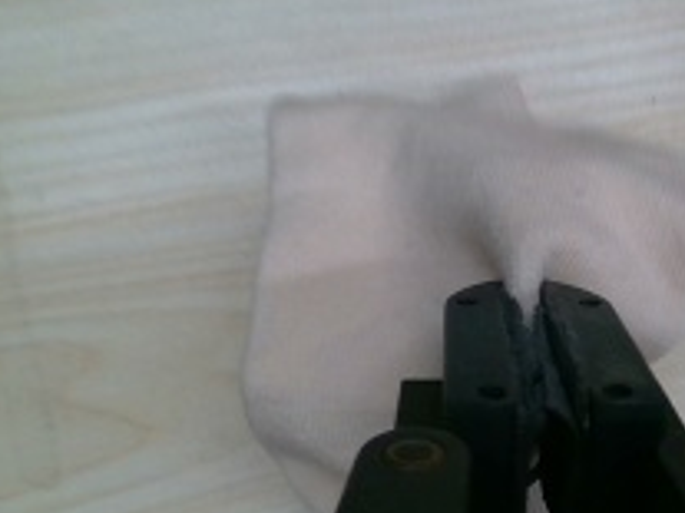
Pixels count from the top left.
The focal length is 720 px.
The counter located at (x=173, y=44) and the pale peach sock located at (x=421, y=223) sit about 3.3 in from each other.
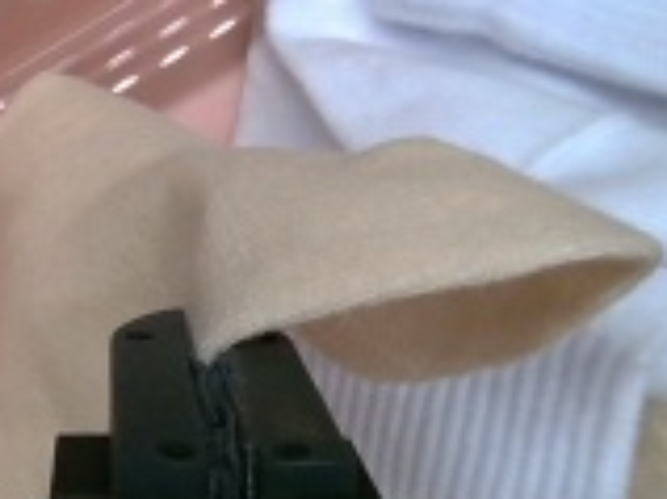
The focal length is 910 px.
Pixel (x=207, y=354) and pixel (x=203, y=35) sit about 4.0 in from each other.
